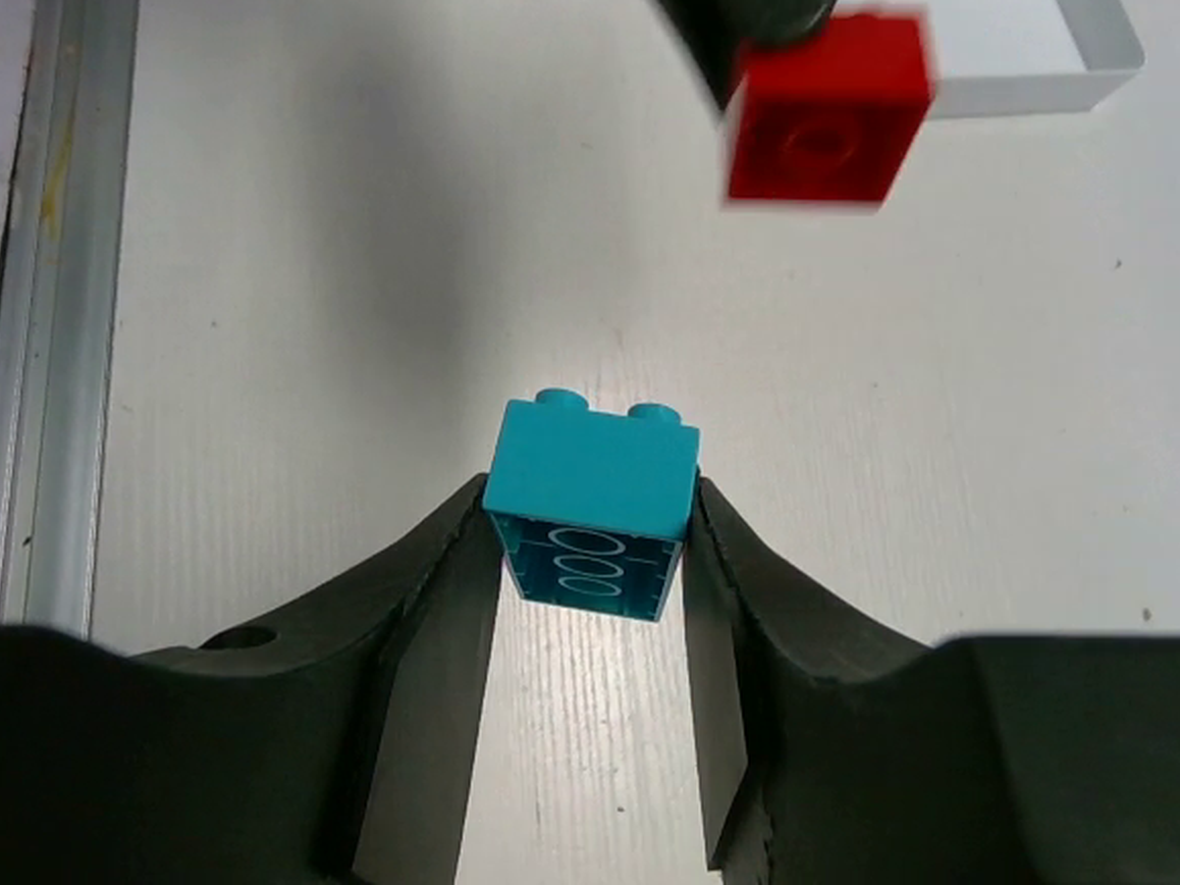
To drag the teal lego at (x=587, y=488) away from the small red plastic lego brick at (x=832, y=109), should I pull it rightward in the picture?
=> no
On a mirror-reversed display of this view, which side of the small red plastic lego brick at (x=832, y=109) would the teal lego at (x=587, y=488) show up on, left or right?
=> right
